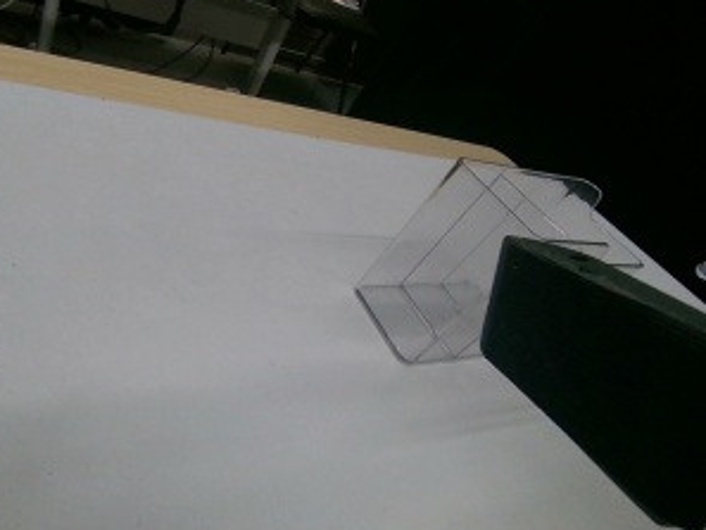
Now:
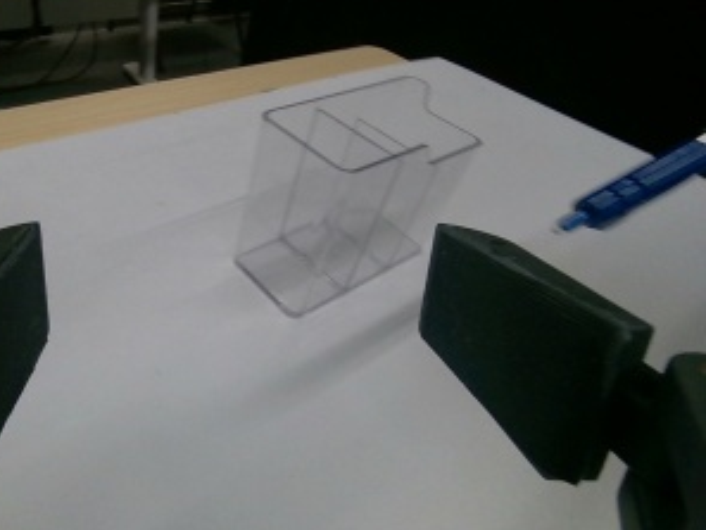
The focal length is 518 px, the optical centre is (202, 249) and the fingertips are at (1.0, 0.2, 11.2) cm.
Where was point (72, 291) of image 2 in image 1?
[200, 257]
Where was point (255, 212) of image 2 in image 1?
[390, 255]
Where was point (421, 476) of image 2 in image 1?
out of view
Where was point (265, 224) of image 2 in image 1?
[392, 269]
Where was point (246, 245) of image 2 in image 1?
[368, 280]
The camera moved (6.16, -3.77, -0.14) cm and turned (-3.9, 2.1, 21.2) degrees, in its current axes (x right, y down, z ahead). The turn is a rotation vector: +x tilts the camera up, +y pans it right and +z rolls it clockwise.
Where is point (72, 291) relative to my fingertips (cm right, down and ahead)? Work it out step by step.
Same point in image 1: (200, 257)
Lens distortion: small
Without the rotation = (200, 257) rotated by (3.9, -2.1, -21.2) degrees = (178, 226)
Disparity in x = 178 - 72 = 106 px
Pixels from centre = 178 - 202 = -24 px
Depth = (focal length * move right - pixels from centre * move ahead) / disparity = (518 * 6.16 - (-24) * (-0.14)) / 106 = (3190.88 - 3.36) / 106 = 3187.52 / 106 = 30.1 cm
Right of the camera = (x - centre x) * depth / focal length = (72 - 202) * 30.1 / 518 = -7.6 cm
Down from the camera = (y - centre y) * depth / focal length = (291 - 249) * 30.1 / 518 = 2.4 cm
From the fingertips = (right, down, depth) - fingertips = (-7.6, 2.4, 30.1) - (1.0, 0.2, 11.2) = (-8.6, 2.2, 18.9) cm
Would closing now pinch that exact spot? no
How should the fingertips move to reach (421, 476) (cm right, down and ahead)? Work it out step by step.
Same point in image 1: out of view, so can't triangulate
Estimated depth ≈ 23.6 cm
Right of the camera = (x - centre x) * depth / focal length = (421 - 202) * 23.6 / 518 = 10.0 cm
Down from the camera = (y - centre y) * depth / focal length = (476 - 249) * 23.6 / 518 = 10.3 cm
From the fingertips = (right, down, depth) - fingertips = (10.0, 10.3, 23.6) - (1.0, 0.2, 11.2) = (9.0, 10.1, 12.4) cm
Would closing now pinch that exact spot? no
